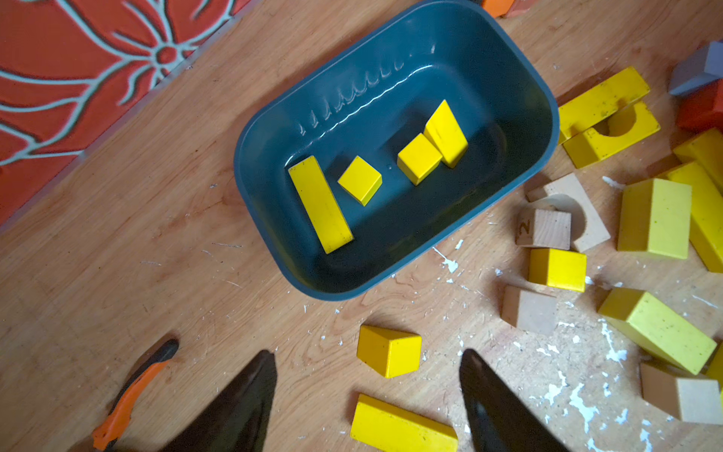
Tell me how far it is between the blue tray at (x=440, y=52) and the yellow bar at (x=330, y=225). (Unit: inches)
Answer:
7.8in.
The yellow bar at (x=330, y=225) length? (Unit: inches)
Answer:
3.5in.
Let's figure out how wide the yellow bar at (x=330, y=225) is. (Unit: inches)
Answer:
1.2in.
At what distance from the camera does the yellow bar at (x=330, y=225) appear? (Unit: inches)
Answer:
9.6in.
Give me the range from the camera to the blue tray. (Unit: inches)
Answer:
10.1in.
